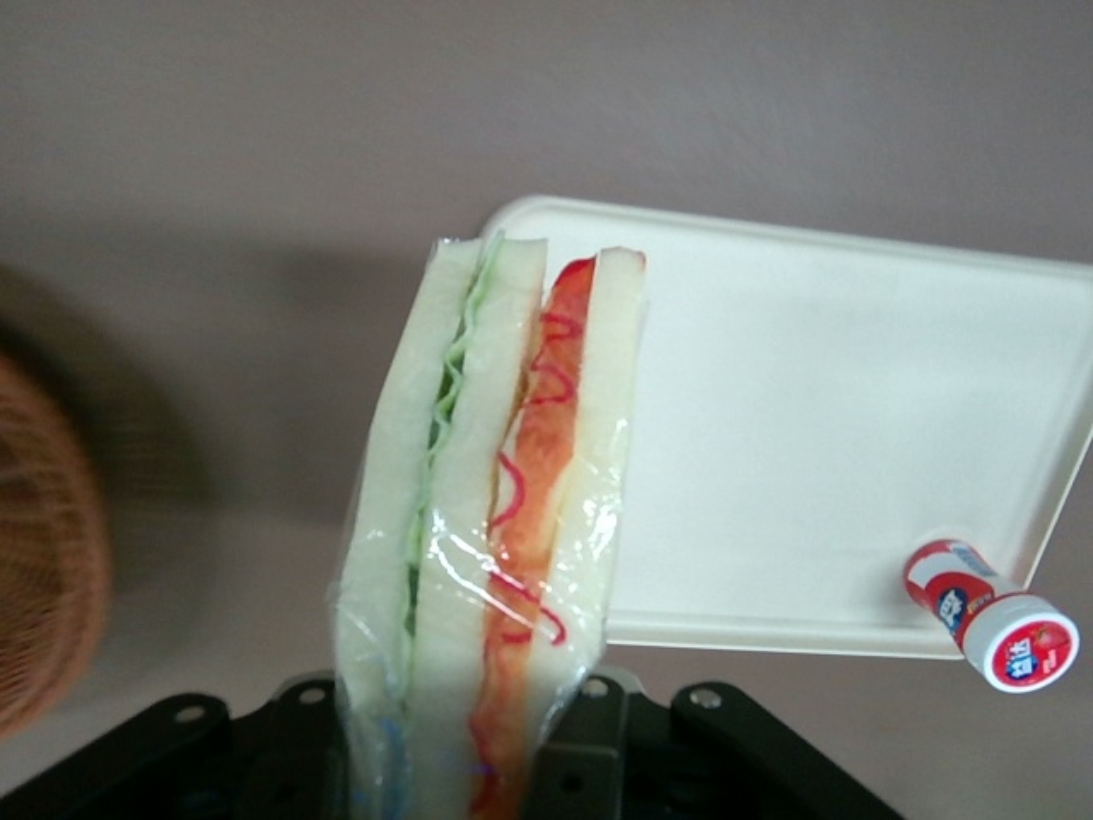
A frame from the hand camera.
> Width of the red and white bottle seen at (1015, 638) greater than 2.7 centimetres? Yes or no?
Yes.
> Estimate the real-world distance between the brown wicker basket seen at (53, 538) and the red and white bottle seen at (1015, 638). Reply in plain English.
Best guess: 51 centimetres.
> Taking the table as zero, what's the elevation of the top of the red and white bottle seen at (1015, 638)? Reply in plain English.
Its top is 8 centimetres up.
